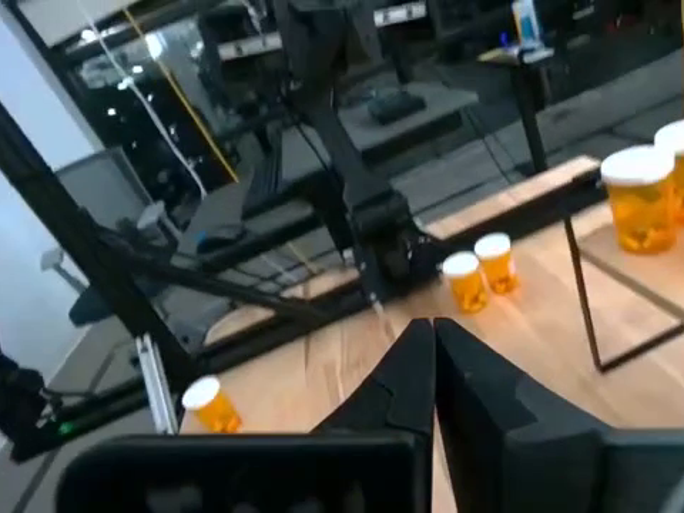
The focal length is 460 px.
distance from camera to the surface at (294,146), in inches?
50.7 in.
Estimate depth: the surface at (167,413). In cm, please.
The surface at (167,413) sits about 64.9 cm away.
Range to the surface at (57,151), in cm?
I'd estimate 326.2 cm.
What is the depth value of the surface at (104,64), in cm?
I'd say 357.5 cm.
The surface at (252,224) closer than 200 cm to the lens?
Yep
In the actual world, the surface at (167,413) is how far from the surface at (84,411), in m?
Roughly 0.201 m in a straight line.
